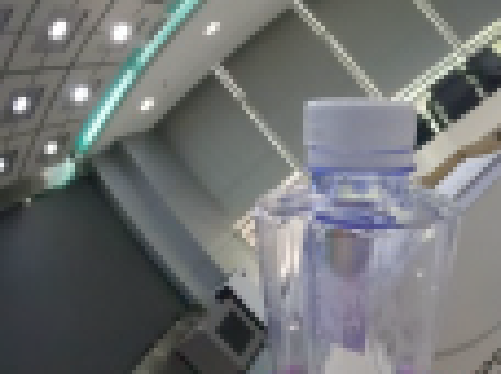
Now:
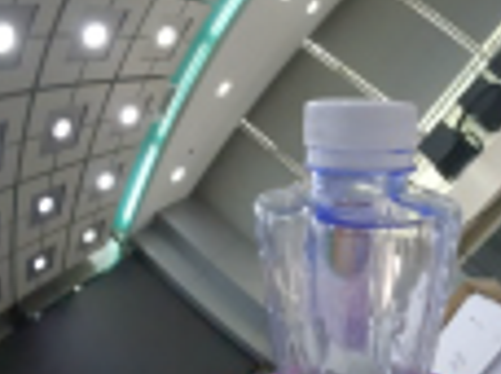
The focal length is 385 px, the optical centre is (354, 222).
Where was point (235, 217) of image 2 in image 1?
[191, 159]
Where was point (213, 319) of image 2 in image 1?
[153, 253]
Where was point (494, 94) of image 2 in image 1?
[465, 88]
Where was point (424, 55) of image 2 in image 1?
[407, 39]
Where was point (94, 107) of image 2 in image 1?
[93, 16]
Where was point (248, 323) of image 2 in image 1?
[186, 264]
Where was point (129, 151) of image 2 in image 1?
[110, 69]
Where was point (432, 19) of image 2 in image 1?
[423, 9]
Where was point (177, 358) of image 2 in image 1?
[113, 287]
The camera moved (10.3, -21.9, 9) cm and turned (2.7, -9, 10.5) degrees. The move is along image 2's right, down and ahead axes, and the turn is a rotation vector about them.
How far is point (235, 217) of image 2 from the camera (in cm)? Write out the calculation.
Match in image 1: (191, 159)
Lens distortion: too large to triangulate
Estimated depth ≈ 532.3 cm
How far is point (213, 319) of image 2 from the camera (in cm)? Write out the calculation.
Match in image 1: (153, 253)
Lens distortion: too large to triangulate
Estimated depth ≈ 422.1 cm
